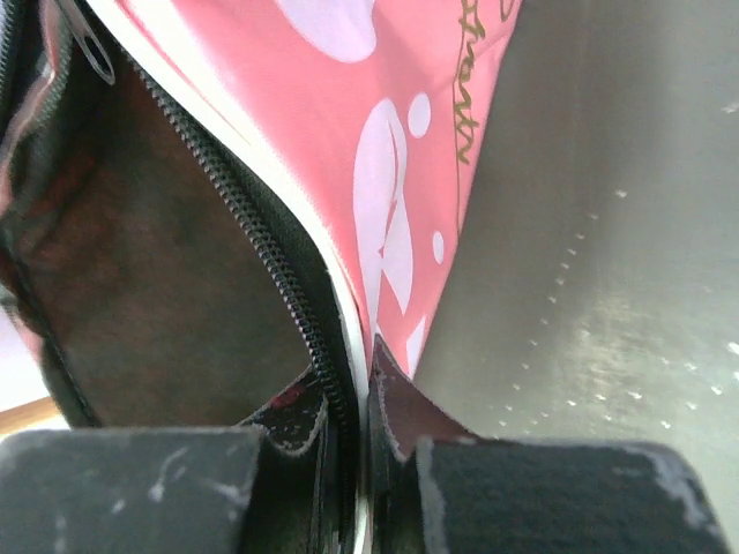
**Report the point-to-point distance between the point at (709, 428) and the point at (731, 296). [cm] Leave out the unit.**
6.5

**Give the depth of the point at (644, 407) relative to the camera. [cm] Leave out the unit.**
22.7

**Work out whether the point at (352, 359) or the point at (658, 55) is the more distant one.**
point at (658, 55)

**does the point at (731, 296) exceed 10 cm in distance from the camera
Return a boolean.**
true

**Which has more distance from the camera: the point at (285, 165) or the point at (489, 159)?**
point at (489, 159)

